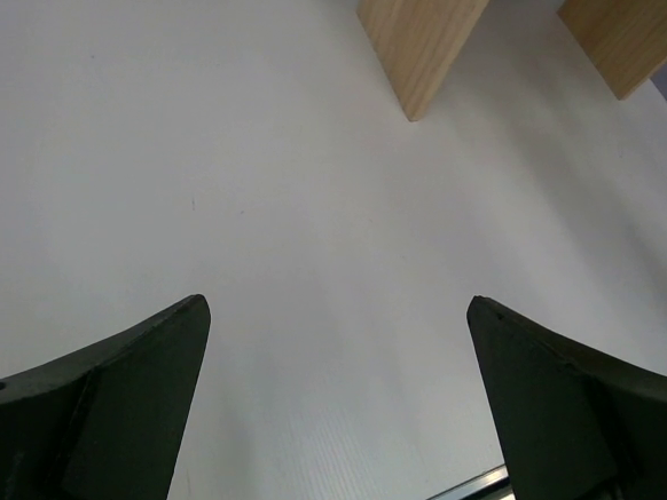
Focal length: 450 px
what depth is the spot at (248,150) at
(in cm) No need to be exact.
about 48 cm
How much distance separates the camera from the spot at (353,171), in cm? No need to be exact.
about 50 cm
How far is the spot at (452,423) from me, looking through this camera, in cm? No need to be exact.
about 40 cm
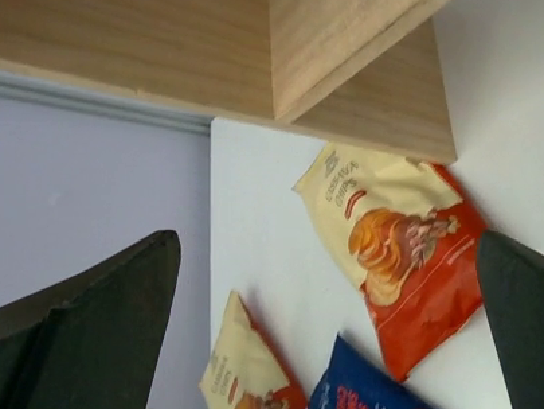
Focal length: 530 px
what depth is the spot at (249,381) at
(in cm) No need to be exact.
about 75 cm
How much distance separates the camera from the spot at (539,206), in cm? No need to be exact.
about 43 cm
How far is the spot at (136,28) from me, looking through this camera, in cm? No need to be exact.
about 38 cm
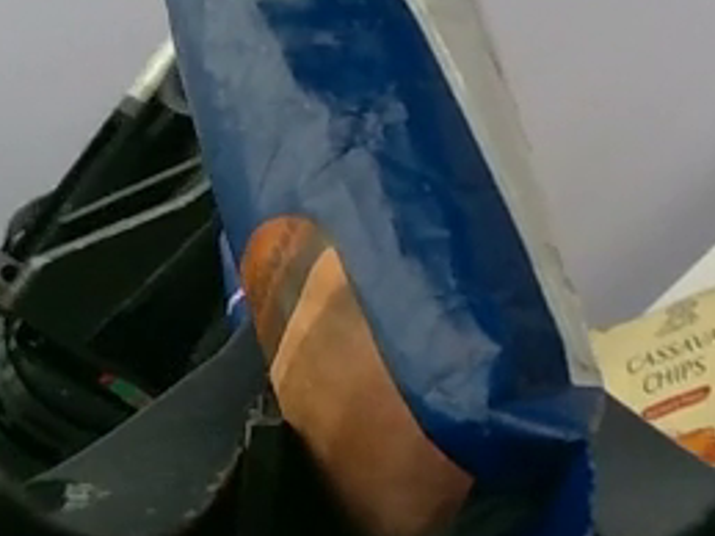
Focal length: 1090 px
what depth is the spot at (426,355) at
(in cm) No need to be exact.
about 8 cm
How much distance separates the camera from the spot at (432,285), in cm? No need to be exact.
about 8 cm
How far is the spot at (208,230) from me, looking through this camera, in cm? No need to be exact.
about 23 cm
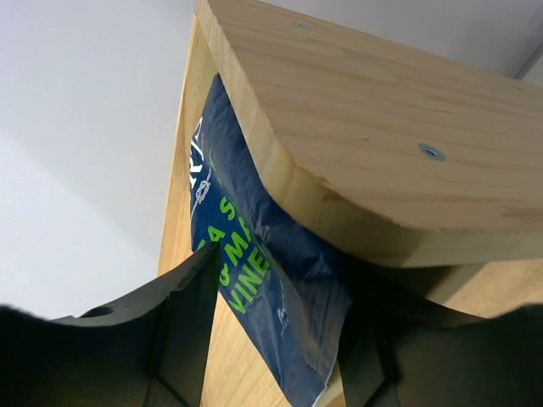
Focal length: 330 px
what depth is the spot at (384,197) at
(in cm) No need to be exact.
about 8 cm
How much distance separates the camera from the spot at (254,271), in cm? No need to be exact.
about 16 cm
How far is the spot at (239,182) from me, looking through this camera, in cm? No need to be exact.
about 12 cm
